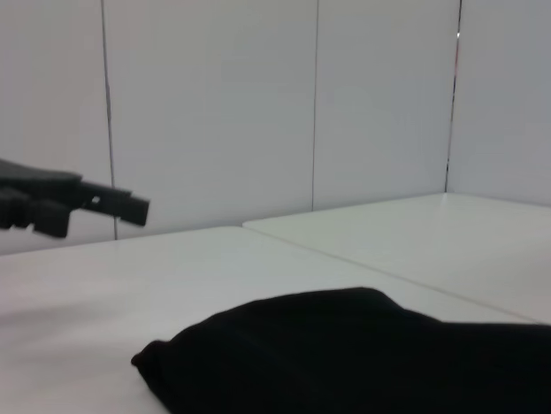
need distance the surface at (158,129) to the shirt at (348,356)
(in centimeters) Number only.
51.8

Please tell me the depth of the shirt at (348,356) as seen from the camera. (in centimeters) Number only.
41.1

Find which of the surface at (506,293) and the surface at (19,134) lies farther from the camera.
surface at (19,134)

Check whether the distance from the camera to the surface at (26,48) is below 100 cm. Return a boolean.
true

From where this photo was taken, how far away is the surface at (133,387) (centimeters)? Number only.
37.5

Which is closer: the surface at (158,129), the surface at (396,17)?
surface at (158,129)

